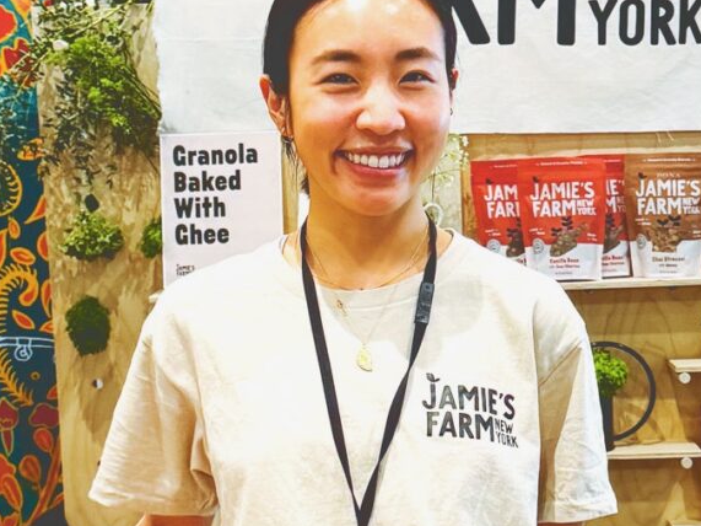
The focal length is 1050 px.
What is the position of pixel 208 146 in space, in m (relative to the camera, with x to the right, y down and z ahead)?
(-0.41, -0.33, 3.01)

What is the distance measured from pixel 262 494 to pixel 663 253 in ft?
5.59

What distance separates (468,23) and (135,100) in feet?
3.23

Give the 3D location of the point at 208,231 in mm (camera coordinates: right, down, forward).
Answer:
(-409, -91, 3032)

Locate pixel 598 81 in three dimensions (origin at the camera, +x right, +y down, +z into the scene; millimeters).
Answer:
(708, -517, 2936)

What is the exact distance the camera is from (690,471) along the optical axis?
3.13m

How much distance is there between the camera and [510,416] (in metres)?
1.73

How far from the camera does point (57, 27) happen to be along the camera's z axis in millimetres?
3050

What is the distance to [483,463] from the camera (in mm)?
1695

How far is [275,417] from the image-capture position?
1.71m

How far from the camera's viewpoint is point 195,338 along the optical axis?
1774mm

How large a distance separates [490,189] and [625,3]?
650 mm

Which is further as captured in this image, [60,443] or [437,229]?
[60,443]

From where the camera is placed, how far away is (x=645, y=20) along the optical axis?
9.51ft

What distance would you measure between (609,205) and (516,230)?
0.28 m

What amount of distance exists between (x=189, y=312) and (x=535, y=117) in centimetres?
151

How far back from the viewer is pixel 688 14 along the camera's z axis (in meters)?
2.88

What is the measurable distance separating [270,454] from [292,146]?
25.3 inches

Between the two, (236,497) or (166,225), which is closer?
(236,497)

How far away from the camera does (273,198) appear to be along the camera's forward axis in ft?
9.91

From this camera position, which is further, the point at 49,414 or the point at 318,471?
the point at 49,414
